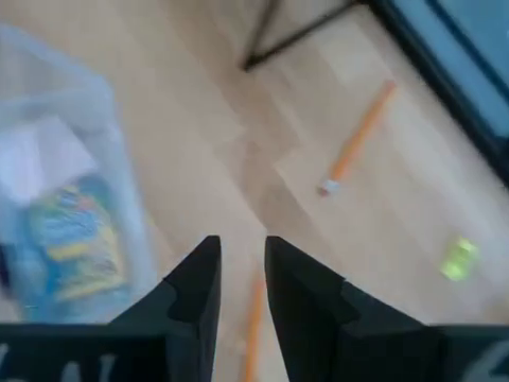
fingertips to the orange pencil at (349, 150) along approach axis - 11.7 inches.
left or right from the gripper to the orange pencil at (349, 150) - Right.
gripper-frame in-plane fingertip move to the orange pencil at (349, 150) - 5.8 inches right / 1.5 inches down.
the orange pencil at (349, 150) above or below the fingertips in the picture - Above.
